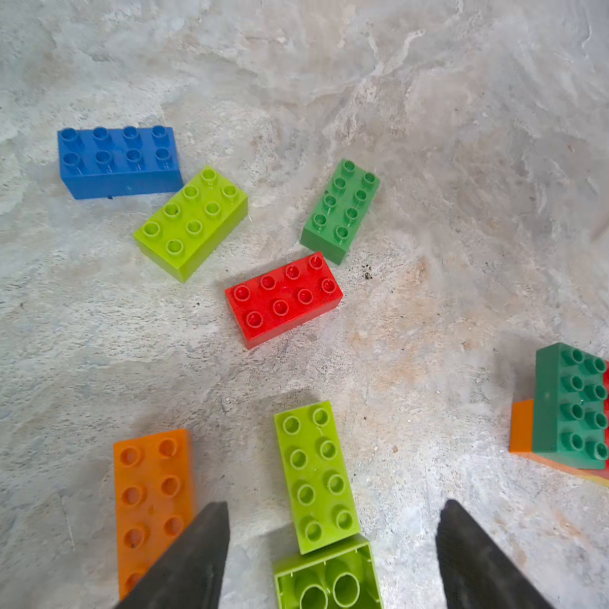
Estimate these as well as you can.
> If a curtain were drawn across the photo starting from the left edge, would the blue brick at [111, 161] be hidden before the centre is?
a. yes
b. no
a
> Starting from the middle of the photo, should the arm slide left or right to touch the blue brick at [111, 161]?
a. left
b. right
a
> Suppose the picture is drawn on a screen starting at its top row. Which shows up first, the dark green brick at [572, 394] or the lime lego brick at [206, 208]?
a. the lime lego brick
b. the dark green brick
a
> Which side edge of the image is the lime lego brick at [206, 208] not nearer to than the dark green brick at [572, 394], left or right?
a. left
b. right
b
> Suppose the dark green brick at [572, 394] is moved to where the orange brick at [152, 460] now sits. Which way does it go in the image, right or left?
a. right
b. left
b
> If we cropped this photo down to only its left half, would the lime lego brick at [206, 208] still be in it?
a. no
b. yes
b
